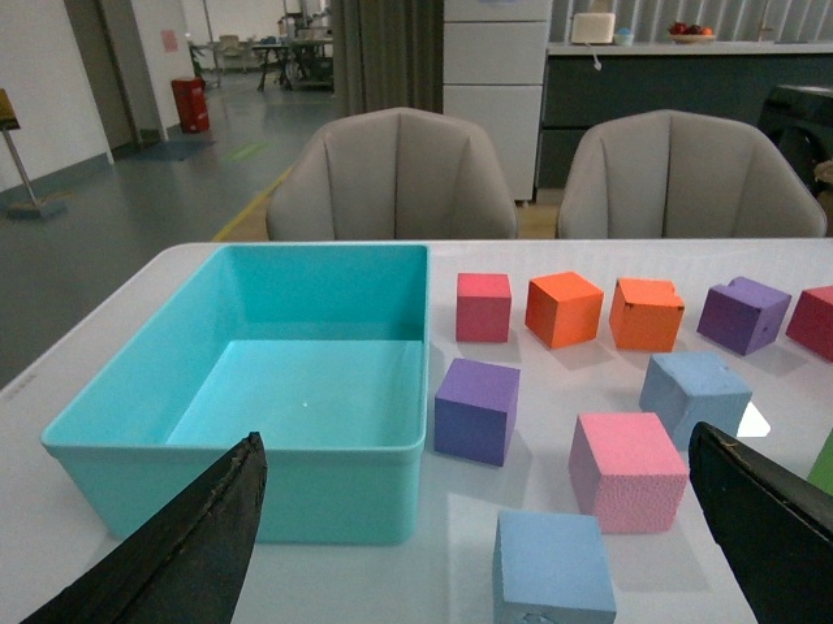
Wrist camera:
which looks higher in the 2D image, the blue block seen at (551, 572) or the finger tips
the finger tips
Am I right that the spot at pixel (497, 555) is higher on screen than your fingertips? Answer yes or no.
no
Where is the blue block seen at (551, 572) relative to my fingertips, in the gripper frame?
6.4 cm to the right, 18.9 cm down, 9.6 cm forward
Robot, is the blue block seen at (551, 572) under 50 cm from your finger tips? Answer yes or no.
yes
